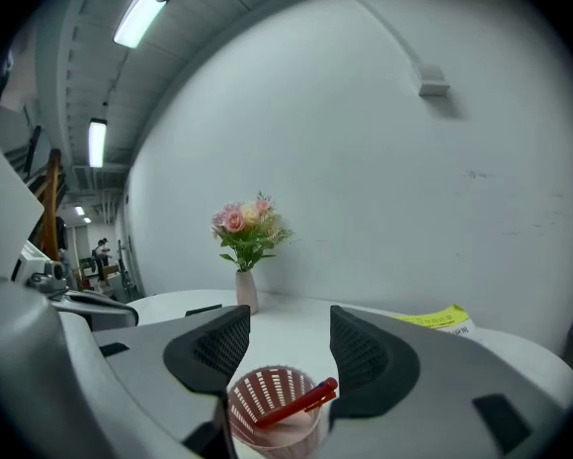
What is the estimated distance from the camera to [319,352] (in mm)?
237

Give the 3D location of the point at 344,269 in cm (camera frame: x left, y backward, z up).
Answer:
(-15.9, -38.9, -11.0)

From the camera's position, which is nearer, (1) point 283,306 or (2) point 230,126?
(1) point 283,306

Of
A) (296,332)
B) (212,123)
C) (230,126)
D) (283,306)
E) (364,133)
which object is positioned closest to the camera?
(296,332)

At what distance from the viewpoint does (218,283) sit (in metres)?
0.638

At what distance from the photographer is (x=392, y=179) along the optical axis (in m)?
0.315

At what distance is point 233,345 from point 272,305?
0.391 metres

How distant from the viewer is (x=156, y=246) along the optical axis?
103.0 centimetres

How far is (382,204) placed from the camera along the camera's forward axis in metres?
0.333

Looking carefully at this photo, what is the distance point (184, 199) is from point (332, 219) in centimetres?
79.3

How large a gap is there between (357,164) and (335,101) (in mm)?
213

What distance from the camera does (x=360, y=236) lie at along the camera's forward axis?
365 mm

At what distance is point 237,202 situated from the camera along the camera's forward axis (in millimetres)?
545

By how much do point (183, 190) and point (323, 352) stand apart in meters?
0.948

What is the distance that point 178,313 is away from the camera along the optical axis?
1.280ft

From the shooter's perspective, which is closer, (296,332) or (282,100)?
(296,332)

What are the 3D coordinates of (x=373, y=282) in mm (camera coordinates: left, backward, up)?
(-233, -353, -140)
